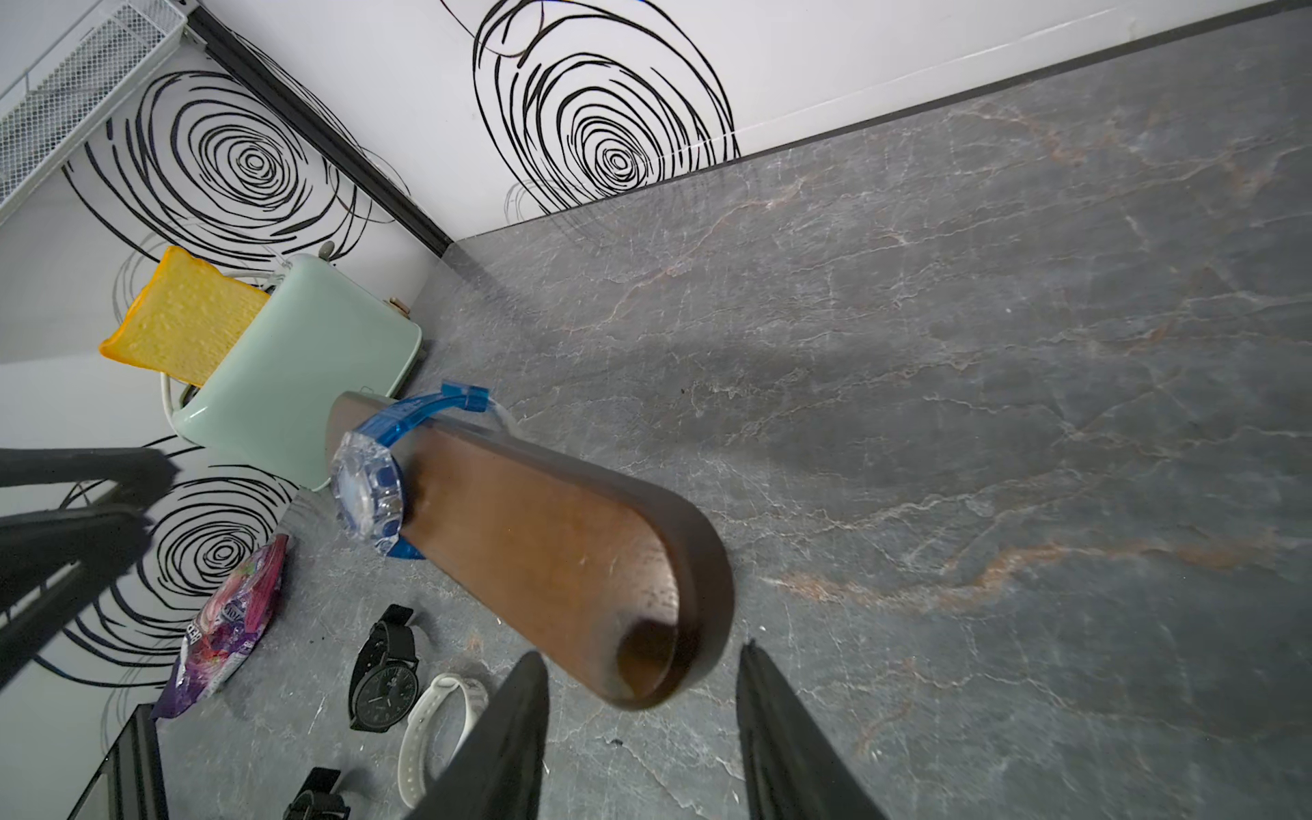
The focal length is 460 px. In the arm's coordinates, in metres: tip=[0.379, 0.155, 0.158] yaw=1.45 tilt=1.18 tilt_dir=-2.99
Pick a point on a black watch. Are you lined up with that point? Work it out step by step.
Black watch: pixel (385, 685)
Going straight down, the gripper lands at: (645, 670)
Gap right in the image ~ -0.293 m
Gap up in the image ~ 0.027 m (measured parallel to the ground, though from here the point appears below the landing spot)
Image right, in the arm's axes = (cos(yaw), sin(yaw)) = (cos(1.45), sin(1.45)) = (0.121, 0.993)
Image up, in the arm's axes = (-sin(yaw), cos(yaw)) = (-0.993, 0.121)
Move = gap right * image right + gap up * image up = -0.293 * (0.121, 0.993) + 0.027 * (-0.993, 0.121) = (-0.062, -0.288) m
Goal = tip + move = (0.379, 0.155) + (-0.062, -0.288) = (0.317, -0.133) m
Distance to move = sqrt((-0.062)**2 + (-0.288)**2) = 0.295 m
Lined up (within 0.02 m)? 0.295 >= 0.02, so no
